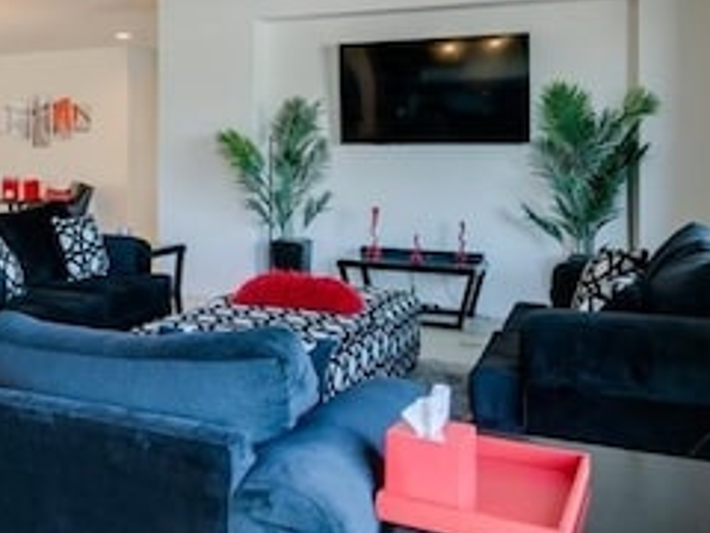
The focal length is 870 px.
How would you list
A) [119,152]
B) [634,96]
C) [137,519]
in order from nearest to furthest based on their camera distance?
[137,519] < [634,96] < [119,152]

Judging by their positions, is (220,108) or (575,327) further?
(220,108)

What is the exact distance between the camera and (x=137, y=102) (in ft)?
35.7

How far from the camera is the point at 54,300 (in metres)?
4.57

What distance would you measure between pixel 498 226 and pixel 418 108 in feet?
3.58

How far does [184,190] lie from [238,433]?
20.0 ft

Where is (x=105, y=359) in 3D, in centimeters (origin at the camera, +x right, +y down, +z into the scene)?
(-52, 19, 177)

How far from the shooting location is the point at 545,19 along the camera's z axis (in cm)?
683

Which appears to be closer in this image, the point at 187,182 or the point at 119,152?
the point at 187,182

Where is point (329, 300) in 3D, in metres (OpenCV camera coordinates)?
(-0.16, 0.16, 4.56)

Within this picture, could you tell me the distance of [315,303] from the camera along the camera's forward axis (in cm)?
456

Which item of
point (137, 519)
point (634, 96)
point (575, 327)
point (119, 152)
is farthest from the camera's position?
point (119, 152)

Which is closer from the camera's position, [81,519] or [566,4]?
[81,519]

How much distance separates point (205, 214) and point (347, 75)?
1.70 meters

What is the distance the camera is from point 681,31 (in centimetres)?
646

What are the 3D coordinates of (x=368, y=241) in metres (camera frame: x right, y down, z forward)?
(0.06, -0.23, 7.41)

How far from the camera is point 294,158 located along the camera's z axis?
7.17 metres

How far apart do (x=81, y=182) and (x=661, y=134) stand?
7.12m

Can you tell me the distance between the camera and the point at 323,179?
741cm

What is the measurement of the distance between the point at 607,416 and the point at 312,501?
1855mm

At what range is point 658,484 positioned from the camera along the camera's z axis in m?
2.04

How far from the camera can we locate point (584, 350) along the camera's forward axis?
319 centimetres

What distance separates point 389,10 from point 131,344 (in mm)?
5674
